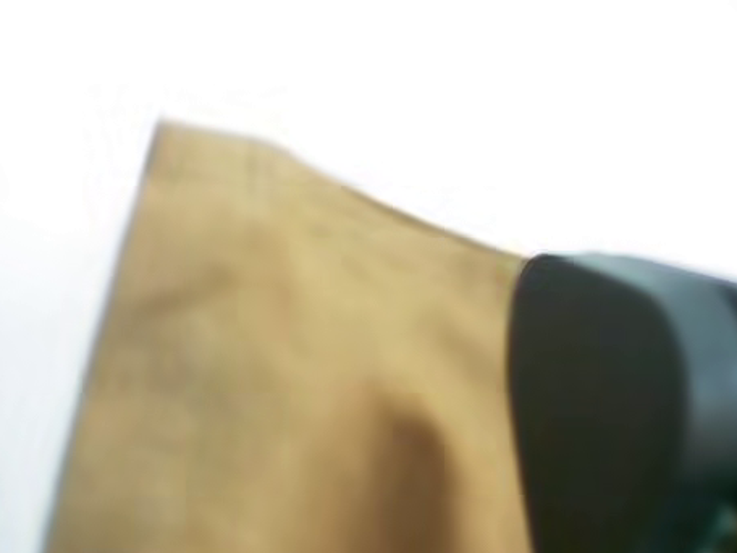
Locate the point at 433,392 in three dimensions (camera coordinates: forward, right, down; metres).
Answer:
(0.151, 0.010, 0.020)

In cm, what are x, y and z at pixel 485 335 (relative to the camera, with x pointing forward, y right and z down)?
(15.7, 1.9, 1.1)

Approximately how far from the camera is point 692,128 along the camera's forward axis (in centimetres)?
18.2

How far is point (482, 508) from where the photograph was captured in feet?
0.474

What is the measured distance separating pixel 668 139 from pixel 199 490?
110mm

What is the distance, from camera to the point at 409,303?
0.514 feet

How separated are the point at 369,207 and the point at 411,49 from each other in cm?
3.5

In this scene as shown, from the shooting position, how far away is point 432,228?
0.163 metres

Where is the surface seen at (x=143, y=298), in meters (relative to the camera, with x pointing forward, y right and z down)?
(0.148, -0.039, 0.004)

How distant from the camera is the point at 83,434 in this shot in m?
0.140

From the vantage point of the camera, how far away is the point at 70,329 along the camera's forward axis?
14.8cm

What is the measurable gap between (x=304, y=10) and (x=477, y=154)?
4.3 cm

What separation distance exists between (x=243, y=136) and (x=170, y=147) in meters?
0.013

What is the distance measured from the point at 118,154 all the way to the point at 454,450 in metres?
0.079

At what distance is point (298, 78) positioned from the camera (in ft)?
0.556

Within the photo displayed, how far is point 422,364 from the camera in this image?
0.152 meters

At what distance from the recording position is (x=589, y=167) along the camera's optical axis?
0.579 feet
